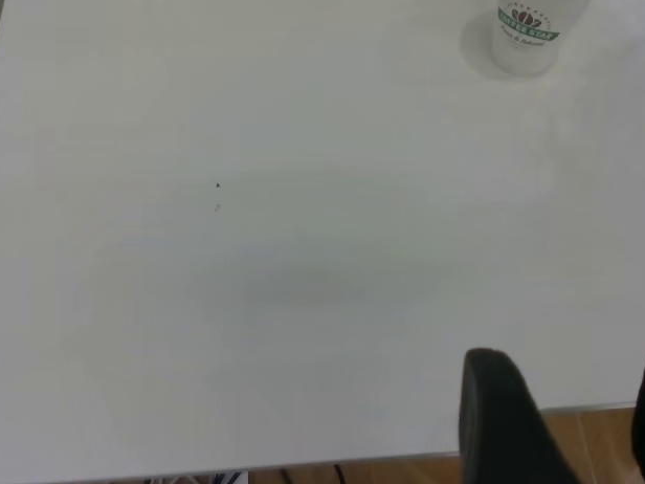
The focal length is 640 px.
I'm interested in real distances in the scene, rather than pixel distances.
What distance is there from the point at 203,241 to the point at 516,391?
45.0cm

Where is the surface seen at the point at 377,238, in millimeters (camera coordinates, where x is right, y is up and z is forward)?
(46, 3, 530)

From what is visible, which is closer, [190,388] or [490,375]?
[490,375]

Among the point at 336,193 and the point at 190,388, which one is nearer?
the point at 190,388

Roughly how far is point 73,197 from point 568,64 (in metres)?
0.460

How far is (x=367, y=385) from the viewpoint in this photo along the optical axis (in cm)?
47.9

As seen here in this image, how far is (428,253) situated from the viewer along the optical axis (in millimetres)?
523

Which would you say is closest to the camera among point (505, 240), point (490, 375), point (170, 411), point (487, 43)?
point (490, 375)

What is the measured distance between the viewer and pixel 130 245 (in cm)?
53.6

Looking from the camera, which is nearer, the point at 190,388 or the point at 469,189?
the point at 190,388

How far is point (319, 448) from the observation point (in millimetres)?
461

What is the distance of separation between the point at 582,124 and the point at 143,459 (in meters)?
0.455

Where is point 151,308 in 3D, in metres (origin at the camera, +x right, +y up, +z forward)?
(-0.136, -0.053, 0.511)

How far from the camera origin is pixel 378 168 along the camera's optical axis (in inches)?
22.00

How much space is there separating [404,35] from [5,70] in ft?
1.248

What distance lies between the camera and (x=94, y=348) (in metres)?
0.499

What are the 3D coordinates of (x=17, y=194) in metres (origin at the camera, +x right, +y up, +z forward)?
(-0.262, 0.041, 0.560)

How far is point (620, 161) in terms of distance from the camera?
1.813 feet

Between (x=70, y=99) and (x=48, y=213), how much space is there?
0.390 feet

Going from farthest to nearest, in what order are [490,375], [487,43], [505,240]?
[487,43]
[505,240]
[490,375]

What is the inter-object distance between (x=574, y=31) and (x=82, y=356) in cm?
52.5

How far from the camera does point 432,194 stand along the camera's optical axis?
0.546 m

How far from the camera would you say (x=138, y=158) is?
22.51 inches
